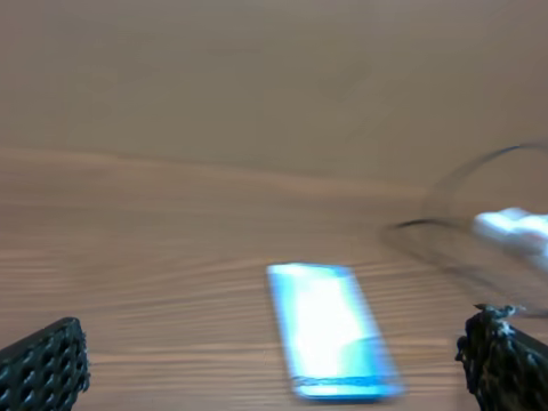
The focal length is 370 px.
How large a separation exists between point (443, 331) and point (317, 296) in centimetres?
13.1

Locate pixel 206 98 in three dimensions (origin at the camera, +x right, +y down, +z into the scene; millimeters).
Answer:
(-105, -165, 571)

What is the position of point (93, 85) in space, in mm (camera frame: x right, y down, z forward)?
(-261, -173, 525)

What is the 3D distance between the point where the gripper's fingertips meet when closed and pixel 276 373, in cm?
21.9

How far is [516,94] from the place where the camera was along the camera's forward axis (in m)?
0.70

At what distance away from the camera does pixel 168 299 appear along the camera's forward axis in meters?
0.34

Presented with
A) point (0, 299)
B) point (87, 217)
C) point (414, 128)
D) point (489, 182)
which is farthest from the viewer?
point (489, 182)

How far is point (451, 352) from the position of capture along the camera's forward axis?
350 mm

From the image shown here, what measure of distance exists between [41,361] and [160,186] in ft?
1.50

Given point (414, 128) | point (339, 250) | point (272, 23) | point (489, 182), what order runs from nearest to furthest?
1. point (339, 250)
2. point (272, 23)
3. point (414, 128)
4. point (489, 182)

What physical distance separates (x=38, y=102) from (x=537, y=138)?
90.5cm

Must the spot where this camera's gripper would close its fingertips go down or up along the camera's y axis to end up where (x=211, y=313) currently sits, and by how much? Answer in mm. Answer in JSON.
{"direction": "down", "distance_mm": 63}

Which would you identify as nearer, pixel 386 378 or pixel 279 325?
pixel 386 378

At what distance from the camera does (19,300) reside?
299 millimetres

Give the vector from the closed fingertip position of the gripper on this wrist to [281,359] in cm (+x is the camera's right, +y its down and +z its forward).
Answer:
(0.9, 9.2, 20.9)

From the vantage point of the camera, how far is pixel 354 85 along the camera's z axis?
61.6 centimetres

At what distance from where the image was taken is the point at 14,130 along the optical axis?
1.735 feet

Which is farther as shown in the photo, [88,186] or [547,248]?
[547,248]

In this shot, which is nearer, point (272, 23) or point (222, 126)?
point (272, 23)

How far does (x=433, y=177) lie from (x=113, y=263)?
625mm

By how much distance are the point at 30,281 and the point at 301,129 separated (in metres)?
0.45

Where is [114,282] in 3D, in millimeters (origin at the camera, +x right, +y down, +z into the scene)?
(-148, 72, 340)

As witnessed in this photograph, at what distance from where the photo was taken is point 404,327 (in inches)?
14.48

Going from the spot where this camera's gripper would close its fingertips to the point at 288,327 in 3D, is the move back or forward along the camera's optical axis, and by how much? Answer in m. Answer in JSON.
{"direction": "forward", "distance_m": 0.241}

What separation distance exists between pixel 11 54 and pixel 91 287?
36.8cm

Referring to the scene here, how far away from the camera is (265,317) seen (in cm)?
34.0

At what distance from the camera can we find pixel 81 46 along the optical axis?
19.62 inches
